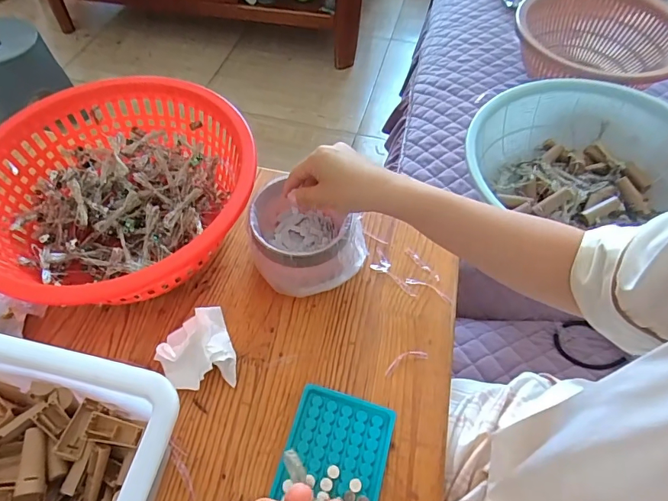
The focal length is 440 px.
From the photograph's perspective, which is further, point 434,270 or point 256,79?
point 256,79

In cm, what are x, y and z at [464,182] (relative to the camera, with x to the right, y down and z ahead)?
(21.3, -11.3, 74.4)

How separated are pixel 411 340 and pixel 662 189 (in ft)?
1.567

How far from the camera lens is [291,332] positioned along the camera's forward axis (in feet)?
1.641

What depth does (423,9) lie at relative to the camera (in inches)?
80.51

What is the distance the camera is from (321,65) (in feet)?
5.540

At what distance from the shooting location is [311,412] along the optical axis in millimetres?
445

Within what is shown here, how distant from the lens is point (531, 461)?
0.356 metres

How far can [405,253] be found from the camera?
56.0cm

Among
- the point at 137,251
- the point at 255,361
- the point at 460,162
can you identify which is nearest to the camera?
the point at 255,361

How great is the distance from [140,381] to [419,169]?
592 mm

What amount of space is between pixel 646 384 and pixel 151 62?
183.8 centimetres

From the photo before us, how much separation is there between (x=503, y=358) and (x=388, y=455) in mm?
256

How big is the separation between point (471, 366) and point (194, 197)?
1.400ft

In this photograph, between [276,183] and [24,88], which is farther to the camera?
[24,88]

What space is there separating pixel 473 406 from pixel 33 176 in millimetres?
603

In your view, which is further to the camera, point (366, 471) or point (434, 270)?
point (434, 270)

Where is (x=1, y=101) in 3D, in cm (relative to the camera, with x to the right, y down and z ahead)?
(-105.1, -47.3, 130.0)

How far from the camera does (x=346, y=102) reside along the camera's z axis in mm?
1574

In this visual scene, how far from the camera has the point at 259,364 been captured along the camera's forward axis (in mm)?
474

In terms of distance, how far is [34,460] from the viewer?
333mm

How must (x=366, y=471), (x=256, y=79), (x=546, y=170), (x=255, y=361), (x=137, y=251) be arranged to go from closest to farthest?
(x=366, y=471)
(x=255, y=361)
(x=137, y=251)
(x=546, y=170)
(x=256, y=79)

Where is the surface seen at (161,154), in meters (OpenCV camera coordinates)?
(-0.232, -0.129, 0.571)
